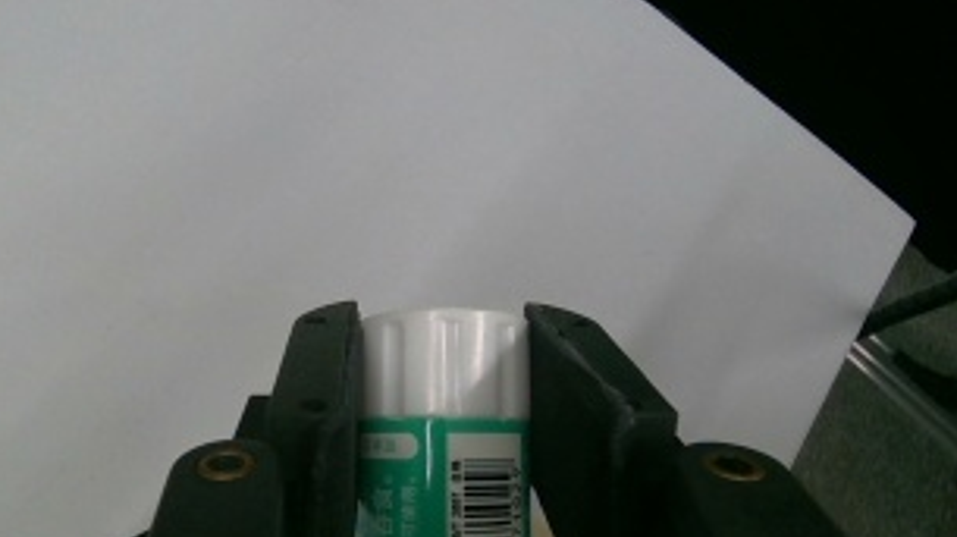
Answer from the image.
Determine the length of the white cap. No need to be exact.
22 millimeters.
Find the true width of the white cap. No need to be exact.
14 millimeters.
